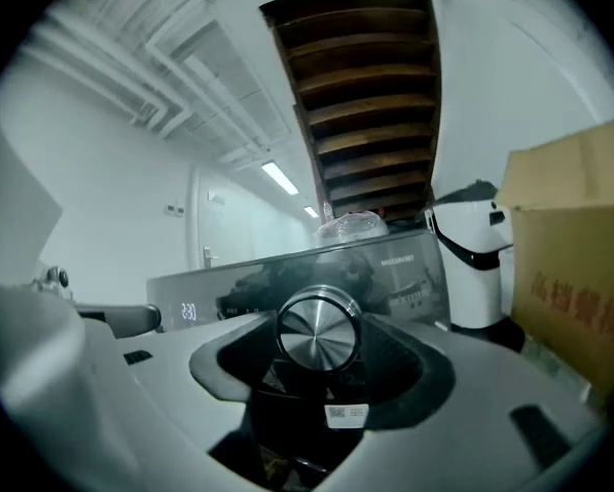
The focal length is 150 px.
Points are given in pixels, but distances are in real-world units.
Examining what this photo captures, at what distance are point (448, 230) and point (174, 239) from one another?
7.061 feet

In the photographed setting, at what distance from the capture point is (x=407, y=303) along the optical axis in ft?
0.317

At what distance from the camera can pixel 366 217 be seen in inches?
37.10

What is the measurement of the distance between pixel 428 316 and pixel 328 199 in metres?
1.686

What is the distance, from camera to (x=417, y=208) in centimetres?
174.6

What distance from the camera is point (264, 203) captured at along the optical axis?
9.789ft

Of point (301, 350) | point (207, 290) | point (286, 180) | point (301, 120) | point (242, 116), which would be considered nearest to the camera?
point (301, 350)

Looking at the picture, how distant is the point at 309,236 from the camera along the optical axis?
217.39 inches

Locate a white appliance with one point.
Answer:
(470, 257)

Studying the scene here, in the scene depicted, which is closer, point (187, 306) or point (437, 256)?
point (437, 256)

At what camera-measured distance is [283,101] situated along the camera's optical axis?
1.175m

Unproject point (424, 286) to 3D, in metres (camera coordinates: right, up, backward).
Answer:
(0.085, -0.031, -0.094)

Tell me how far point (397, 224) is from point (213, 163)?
8.031ft

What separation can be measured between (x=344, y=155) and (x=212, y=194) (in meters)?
1.613

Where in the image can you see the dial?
(318, 329)

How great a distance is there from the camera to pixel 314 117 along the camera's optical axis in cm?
105.9

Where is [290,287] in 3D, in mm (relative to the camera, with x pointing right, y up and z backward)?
(-14, -35, -127)

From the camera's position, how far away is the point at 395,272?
0.103 metres
